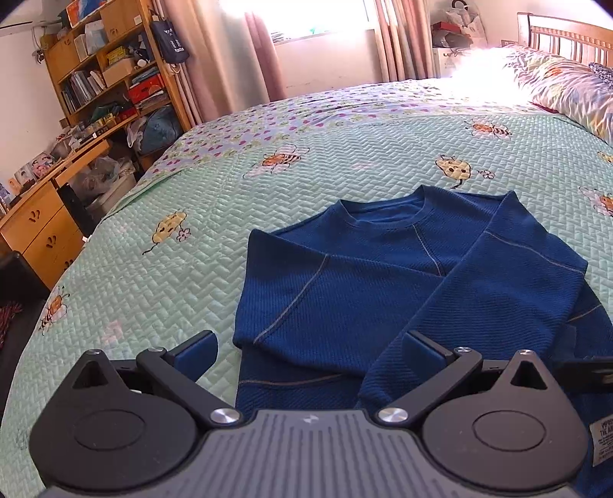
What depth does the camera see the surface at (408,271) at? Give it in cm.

Roughly 31.3 centimeters.

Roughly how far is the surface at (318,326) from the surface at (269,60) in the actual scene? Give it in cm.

~225.6 centimeters

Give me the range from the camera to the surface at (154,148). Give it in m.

Around 1.788 meters.

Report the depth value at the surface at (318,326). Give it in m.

About 0.285 meters from the camera.

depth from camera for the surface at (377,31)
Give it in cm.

About 168.8 centimeters from the camera.

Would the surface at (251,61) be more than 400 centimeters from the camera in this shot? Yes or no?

No

